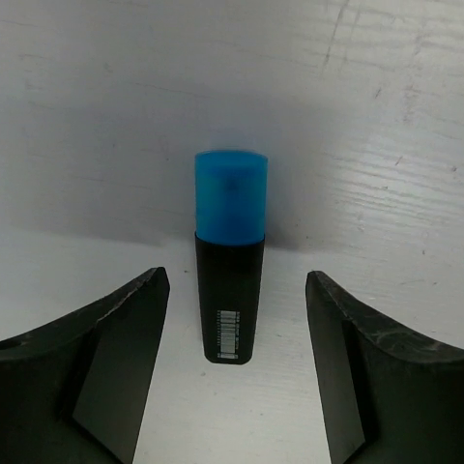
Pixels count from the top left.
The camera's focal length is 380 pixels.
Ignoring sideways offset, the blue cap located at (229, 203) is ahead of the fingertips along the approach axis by 1.4 cm.
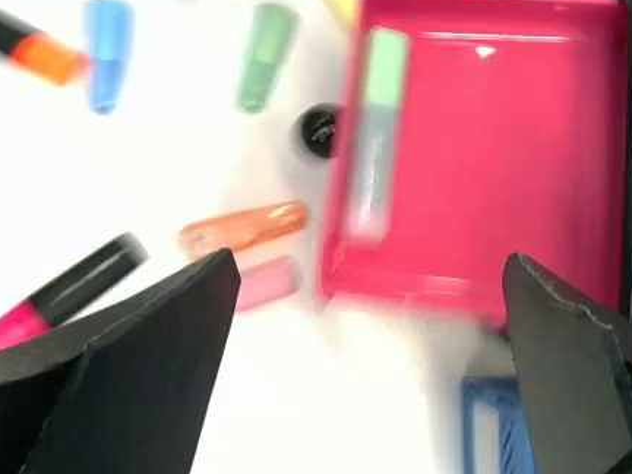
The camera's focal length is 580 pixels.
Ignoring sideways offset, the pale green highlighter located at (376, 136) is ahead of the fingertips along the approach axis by 14.2 cm.
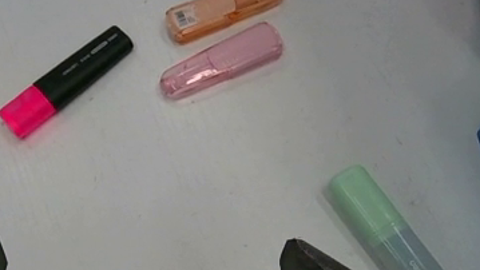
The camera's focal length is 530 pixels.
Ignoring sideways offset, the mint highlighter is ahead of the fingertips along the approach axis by 7.9 cm.
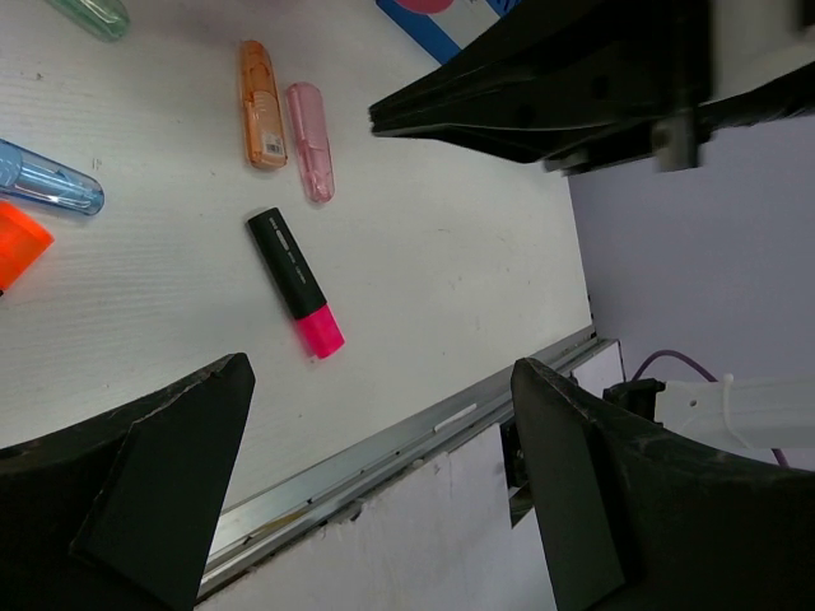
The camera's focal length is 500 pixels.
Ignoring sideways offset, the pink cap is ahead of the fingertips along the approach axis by 24.6 cm.
